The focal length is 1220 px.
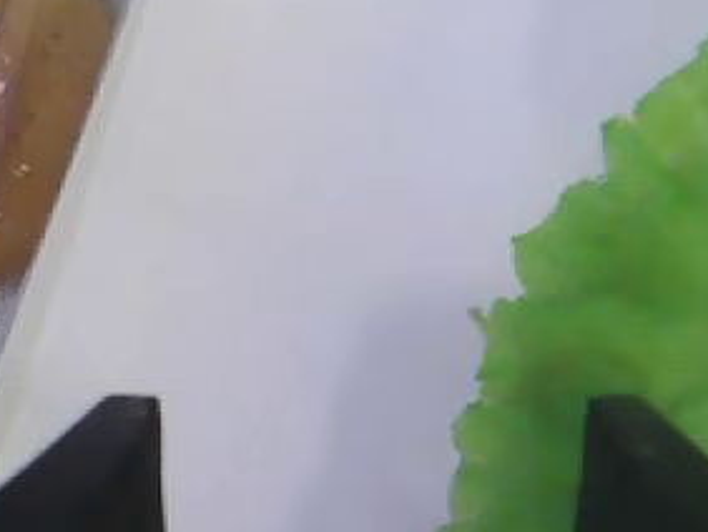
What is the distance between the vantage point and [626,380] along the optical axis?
164 mm

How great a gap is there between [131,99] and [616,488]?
172 mm

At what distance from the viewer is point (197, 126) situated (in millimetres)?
244

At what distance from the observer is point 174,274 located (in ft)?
0.802

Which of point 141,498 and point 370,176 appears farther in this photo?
point 370,176

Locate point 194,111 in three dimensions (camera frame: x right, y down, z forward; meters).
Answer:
(-0.032, -0.031, 0.244)

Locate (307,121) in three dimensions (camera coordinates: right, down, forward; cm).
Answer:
(-0.9, -2.7, 22.8)

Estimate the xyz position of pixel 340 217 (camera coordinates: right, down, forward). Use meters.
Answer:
(-0.002, -0.009, 0.220)

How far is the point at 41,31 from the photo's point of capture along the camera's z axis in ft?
0.841

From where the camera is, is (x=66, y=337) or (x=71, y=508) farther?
(x=66, y=337)

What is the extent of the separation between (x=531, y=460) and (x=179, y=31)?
4.75 inches

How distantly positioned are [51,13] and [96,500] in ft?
0.598

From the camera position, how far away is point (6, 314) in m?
0.271

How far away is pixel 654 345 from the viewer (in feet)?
0.532

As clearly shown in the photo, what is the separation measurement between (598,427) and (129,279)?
158 millimetres

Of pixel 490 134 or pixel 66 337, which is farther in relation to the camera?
pixel 66 337

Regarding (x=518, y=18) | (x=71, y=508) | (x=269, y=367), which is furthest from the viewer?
(x=269, y=367)

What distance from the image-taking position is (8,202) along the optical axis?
0.264m

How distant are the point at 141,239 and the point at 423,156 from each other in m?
0.070

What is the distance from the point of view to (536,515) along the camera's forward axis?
6.70 inches

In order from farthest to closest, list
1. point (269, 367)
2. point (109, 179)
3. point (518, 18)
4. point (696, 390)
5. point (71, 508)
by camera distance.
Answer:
point (109, 179), point (269, 367), point (518, 18), point (696, 390), point (71, 508)

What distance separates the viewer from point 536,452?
0.172 meters

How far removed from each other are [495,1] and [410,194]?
1.41 inches
